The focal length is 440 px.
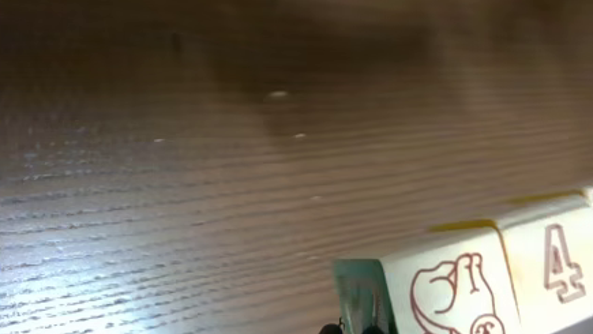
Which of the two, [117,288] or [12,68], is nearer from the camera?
[12,68]

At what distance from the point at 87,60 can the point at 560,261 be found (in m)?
0.136

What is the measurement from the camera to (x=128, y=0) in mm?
138

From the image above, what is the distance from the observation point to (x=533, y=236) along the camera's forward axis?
0.090m

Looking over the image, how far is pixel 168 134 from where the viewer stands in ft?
0.491

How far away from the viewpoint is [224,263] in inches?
6.55

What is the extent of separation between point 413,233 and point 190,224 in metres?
0.106

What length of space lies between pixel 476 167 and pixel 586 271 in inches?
5.13

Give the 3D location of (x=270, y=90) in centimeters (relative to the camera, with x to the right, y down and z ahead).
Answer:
(-0.9, -2.7, 16.3)

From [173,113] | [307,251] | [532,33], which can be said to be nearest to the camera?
[173,113]

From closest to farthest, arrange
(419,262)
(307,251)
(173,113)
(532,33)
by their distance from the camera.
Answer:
(419,262) → (173,113) → (307,251) → (532,33)

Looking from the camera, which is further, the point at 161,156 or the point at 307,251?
the point at 307,251

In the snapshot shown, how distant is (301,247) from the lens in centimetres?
18.1

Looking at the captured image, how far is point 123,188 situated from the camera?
5.77 inches

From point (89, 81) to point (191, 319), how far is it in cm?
8.7

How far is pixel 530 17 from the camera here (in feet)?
0.714

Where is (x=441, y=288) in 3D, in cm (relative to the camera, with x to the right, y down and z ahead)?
(2.8, 2.4, 8.3)

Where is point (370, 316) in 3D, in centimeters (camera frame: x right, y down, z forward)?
(1.5, 3.1, 8.8)

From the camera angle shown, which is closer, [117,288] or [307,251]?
[117,288]

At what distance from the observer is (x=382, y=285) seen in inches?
3.21

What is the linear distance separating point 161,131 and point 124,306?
0.060 meters

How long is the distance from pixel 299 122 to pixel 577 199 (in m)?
0.101

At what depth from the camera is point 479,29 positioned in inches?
7.99
